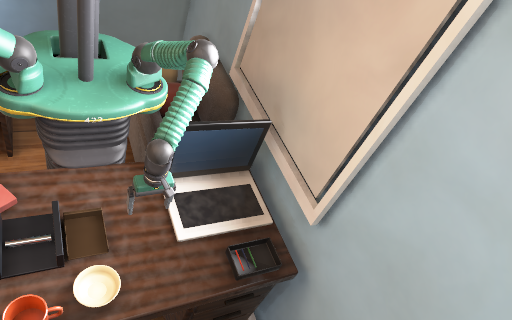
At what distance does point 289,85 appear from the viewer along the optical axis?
1.437 meters

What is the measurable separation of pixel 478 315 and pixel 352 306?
459mm

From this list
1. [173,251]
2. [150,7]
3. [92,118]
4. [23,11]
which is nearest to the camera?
[92,118]

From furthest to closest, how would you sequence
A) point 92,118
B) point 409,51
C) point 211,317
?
point 211,317, point 92,118, point 409,51

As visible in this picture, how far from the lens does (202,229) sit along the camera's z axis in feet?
4.517

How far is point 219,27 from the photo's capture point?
204.9 centimetres

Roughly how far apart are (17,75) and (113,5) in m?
1.321

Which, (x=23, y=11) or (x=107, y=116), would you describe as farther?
(x=23, y=11)

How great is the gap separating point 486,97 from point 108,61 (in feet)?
4.038

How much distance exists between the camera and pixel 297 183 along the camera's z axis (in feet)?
4.680

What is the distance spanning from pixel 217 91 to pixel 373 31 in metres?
1.002

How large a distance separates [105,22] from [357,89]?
1.827 meters

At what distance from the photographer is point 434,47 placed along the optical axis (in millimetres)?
883

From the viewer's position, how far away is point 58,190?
4.322ft

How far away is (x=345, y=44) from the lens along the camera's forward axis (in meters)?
1.154

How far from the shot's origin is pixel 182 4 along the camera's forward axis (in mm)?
2403

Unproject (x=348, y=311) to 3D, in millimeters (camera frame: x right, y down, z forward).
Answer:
(325, 533, 1304)

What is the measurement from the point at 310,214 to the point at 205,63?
26.36 inches

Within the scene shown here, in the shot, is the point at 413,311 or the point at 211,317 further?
the point at 211,317

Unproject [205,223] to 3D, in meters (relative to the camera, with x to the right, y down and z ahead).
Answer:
(-0.190, 0.238, 1.391)

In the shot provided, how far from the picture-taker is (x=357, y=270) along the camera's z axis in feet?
4.092

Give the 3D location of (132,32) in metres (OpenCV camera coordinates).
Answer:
(-0.806, -0.832, 2.419)

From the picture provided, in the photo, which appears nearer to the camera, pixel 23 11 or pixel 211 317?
pixel 211 317
